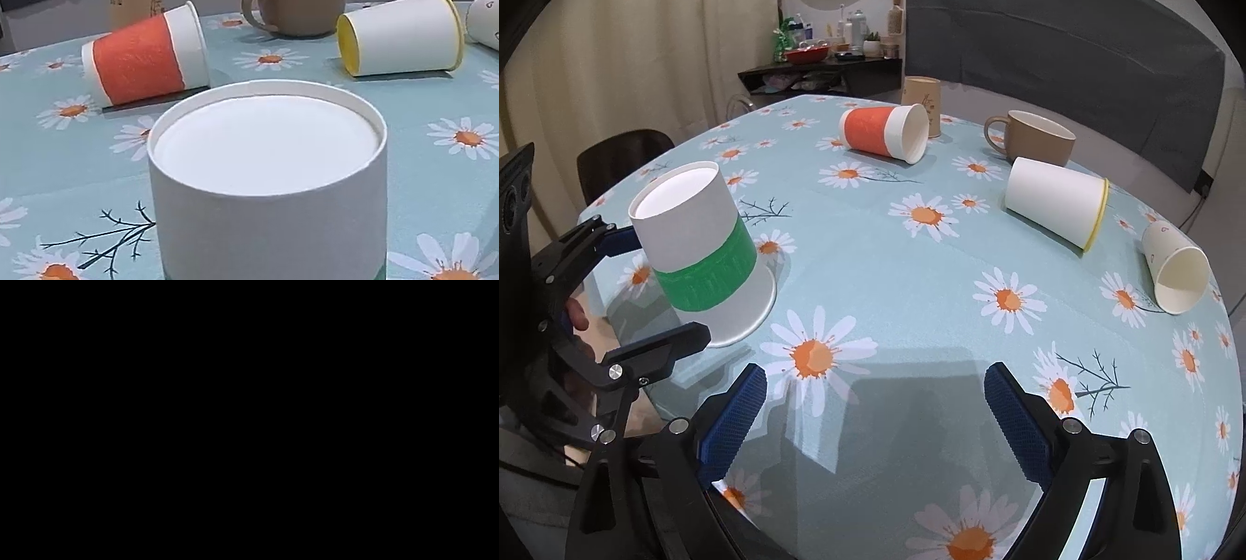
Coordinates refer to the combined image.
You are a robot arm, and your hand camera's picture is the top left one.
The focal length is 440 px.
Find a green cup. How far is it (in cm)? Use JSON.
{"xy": [270, 256], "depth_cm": 8.2}
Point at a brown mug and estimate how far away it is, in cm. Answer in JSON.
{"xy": [296, 0], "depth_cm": 41.8}
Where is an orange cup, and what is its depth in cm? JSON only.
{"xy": [146, 60], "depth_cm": 29.7}
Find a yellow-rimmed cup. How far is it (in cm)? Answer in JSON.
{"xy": [398, 43], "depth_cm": 32.7}
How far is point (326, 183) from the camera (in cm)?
7.8
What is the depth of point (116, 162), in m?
0.259
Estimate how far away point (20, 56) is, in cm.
49.4
